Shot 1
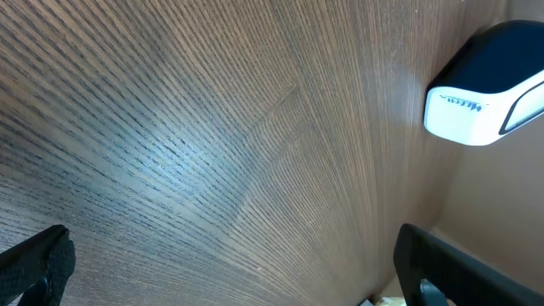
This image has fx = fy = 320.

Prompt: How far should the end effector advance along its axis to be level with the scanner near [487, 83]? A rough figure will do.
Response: Something like 19 centimeters.

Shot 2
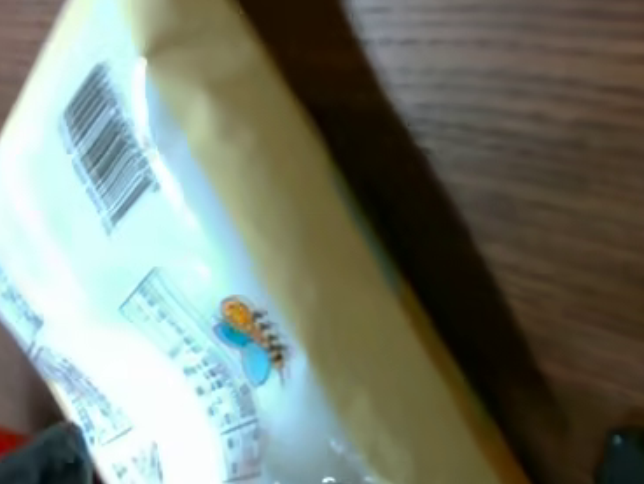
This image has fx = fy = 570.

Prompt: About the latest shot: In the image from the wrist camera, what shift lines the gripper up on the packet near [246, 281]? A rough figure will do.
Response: Approximately 2 centimeters left and 3 centimeters up.

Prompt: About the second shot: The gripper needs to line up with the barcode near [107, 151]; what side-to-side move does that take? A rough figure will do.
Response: Looks like 4 centimeters left.

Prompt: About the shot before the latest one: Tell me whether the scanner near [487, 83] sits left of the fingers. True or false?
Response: false

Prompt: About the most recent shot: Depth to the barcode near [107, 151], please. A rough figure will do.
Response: About 10 centimeters from the camera.

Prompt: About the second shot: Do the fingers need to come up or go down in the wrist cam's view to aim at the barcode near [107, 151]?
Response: Should be up.

